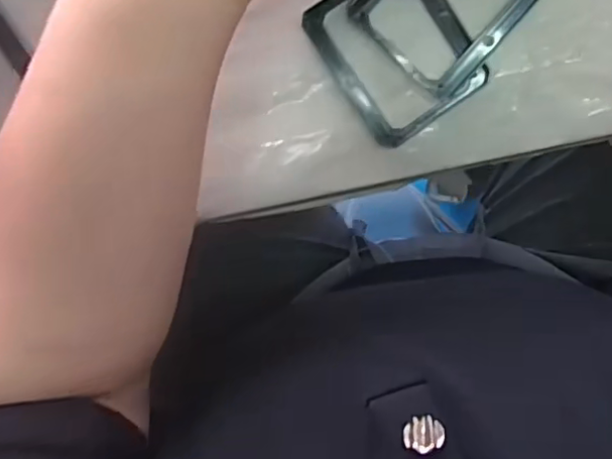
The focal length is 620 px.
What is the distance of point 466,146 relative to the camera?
0.316 meters

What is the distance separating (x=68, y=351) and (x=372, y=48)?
189 mm

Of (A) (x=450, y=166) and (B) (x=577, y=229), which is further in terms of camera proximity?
(B) (x=577, y=229)

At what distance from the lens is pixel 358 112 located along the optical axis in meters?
0.313

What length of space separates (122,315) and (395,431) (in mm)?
110

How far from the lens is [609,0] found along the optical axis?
29.7 cm

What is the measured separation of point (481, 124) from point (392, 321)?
114 millimetres

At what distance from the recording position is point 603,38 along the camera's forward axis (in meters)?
0.300

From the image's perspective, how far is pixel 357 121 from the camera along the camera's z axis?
1.031 feet

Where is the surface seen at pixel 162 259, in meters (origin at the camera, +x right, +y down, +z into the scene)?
(-0.054, 0.011, 0.256)

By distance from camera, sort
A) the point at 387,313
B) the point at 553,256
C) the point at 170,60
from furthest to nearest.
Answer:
the point at 553,256
the point at 387,313
the point at 170,60

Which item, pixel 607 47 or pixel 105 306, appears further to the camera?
pixel 607 47

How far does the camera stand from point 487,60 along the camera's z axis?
0.998 feet

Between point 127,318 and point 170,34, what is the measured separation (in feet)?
0.357

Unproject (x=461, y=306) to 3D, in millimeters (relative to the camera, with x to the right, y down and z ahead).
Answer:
(75, 37, 293)

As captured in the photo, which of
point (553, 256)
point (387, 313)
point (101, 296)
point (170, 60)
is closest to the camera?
point (170, 60)

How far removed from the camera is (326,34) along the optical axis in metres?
0.307

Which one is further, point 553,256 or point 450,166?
point 553,256

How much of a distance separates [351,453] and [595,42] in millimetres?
234

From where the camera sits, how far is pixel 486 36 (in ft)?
0.989

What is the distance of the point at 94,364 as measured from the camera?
251 millimetres

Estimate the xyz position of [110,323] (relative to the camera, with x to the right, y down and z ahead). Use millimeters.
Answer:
(-70, 34, 247)
